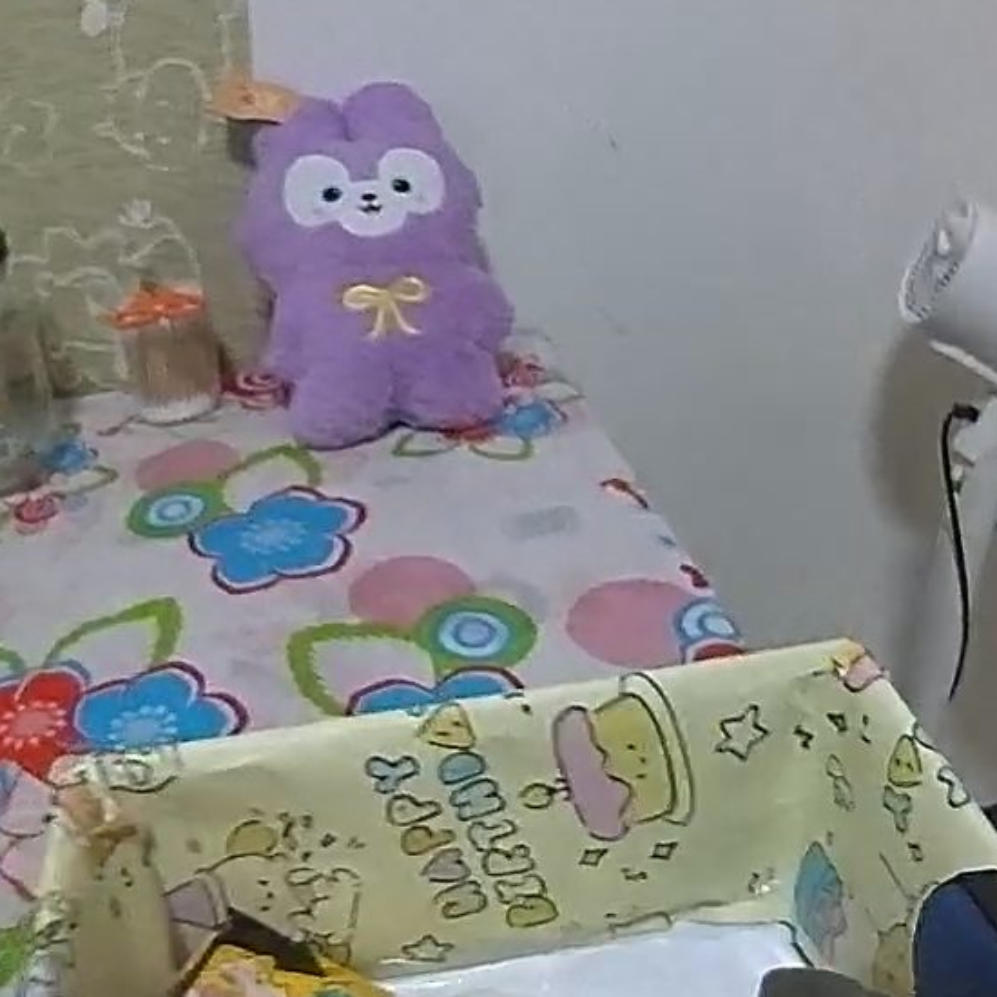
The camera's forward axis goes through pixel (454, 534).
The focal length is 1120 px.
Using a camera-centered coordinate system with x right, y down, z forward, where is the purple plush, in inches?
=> (-1.9, -7.7, 23.3)
